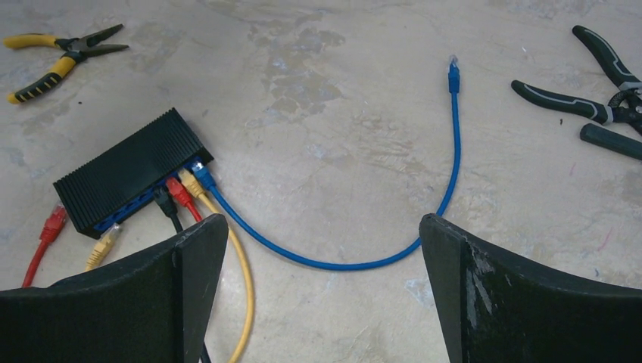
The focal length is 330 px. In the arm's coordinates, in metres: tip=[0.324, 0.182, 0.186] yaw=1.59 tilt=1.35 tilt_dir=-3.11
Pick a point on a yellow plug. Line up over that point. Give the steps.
Yellow plug: at (105, 243)
Going straight down, the gripper lands at: (338, 310)
Offset right in the image ≈ -0.220 m
Offset up in the image ≈ 0.058 m
Image right, in the arm's axes = (cos(yaw), sin(yaw)) = (cos(1.59), sin(1.59)) = (-0.019, 1.000)
Image up, in the arm's axes = (-sin(yaw), cos(yaw)) = (-1.000, -0.019)
Move = offset right × image right + offset up × image up = -0.220 × (-0.019, 1.000) + 0.058 × (-1.000, -0.019) = (-0.054, -0.221) m
New position = tip + move = (0.324, 0.182) + (-0.054, -0.221) = (0.270, -0.039) m
Distance to move = √((-0.054)² + (-0.221)²) = 0.228 m
Lined up before the move (within 0.02 m)? 0.228 ≥ 0.02, so no
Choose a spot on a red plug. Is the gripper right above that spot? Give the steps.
Red plug: at (177, 189)
Going straight down, the gripper lands at: (338, 310)
Offset right in the image ≈ -0.156 m
Offset up in the image ≈ 0.109 m
Image right, in the arm's axes = (cos(yaw), sin(yaw)) = (cos(1.59), sin(1.59)) = (-0.019, 1.000)
Image up, in the arm's axes = (-sin(yaw), cos(yaw)) = (-1.000, -0.019)
Move = offset right × image right + offset up × image up = -0.156 × (-0.019, 1.000) + 0.109 × (-1.000, -0.019) = (-0.106, -0.158) m
New position = tip + move = (0.324, 0.182) + (-0.106, -0.158) = (0.218, 0.024) m
Distance to move = √((-0.106)² + (-0.158)²) = 0.190 m
Lined up (within 0.02 m)? 0.190 ≥ 0.02, so no
